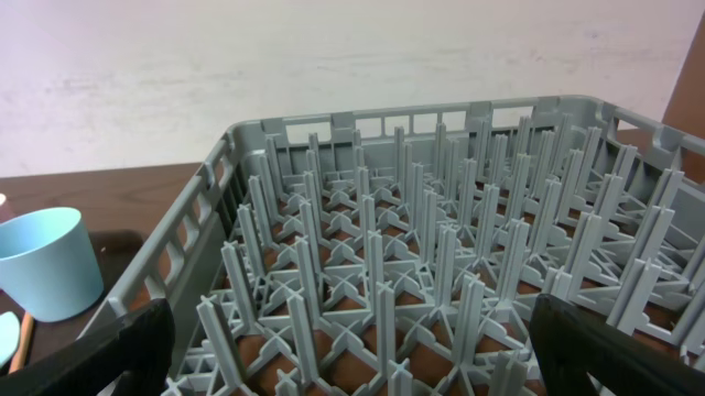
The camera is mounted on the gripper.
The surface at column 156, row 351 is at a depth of 87 mm.
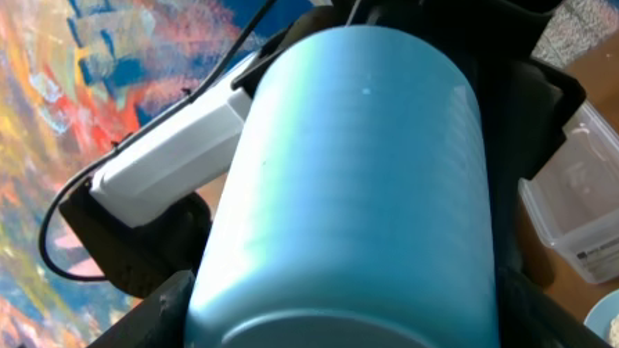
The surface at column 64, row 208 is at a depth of 363 mm.
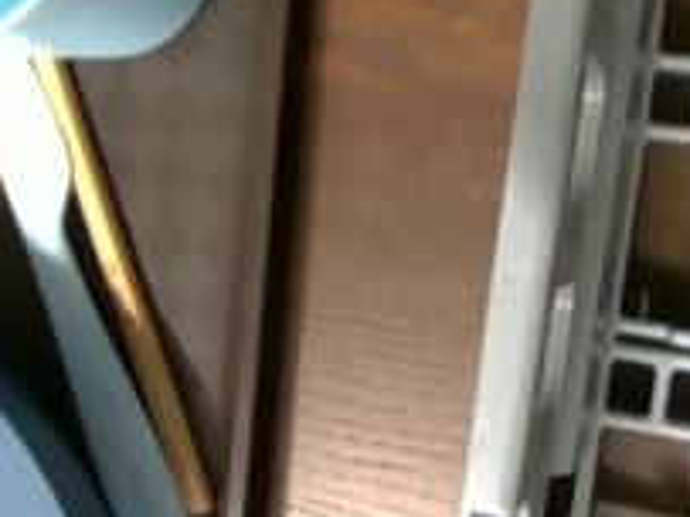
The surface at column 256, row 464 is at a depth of 297 mm.
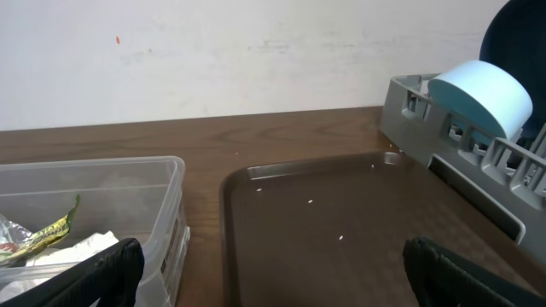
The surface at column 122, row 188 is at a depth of 291 mm.
